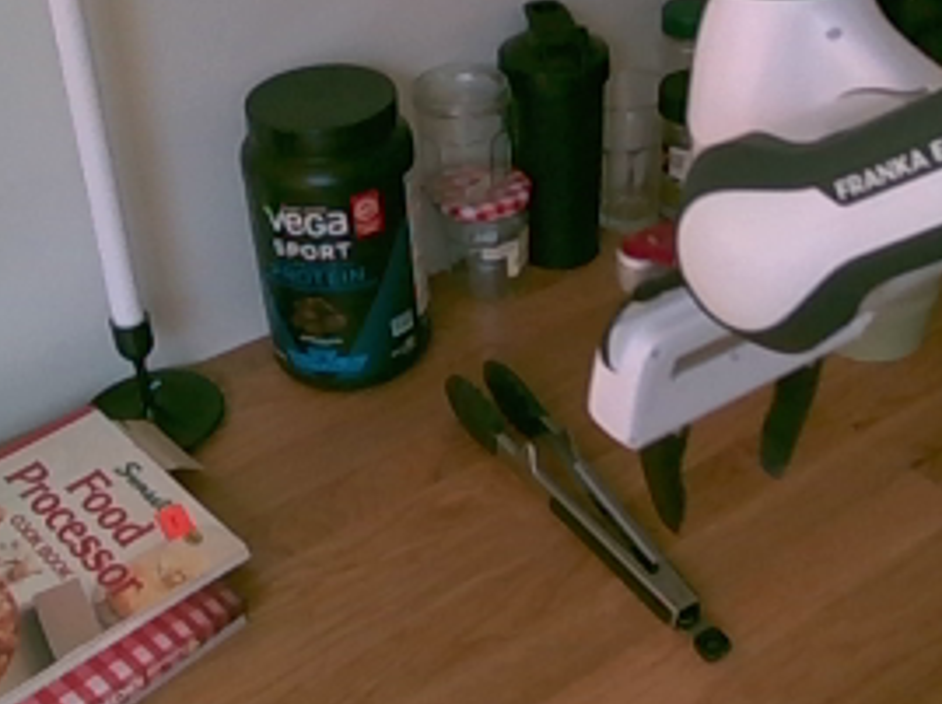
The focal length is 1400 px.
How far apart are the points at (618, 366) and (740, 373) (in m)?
0.088
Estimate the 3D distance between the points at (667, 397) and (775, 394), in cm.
12.8
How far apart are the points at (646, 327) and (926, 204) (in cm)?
23.1
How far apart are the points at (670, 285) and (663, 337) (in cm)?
2.8
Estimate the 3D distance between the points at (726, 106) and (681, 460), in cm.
22.8
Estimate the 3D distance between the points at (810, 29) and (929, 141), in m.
0.151
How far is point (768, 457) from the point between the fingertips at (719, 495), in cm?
4.2
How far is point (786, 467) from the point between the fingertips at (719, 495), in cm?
4.7
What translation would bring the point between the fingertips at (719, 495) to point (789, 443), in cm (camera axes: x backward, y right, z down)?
0.1, 4.4, -3.3
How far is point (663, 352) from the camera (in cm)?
73.9
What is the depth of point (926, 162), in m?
0.528
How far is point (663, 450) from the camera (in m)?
0.797
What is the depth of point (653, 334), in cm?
73.1
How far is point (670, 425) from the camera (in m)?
0.775
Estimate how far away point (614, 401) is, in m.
0.748
